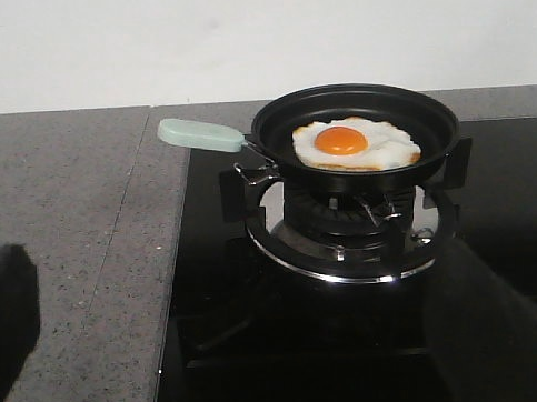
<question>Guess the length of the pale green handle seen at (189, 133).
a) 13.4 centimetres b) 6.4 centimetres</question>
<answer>b</answer>
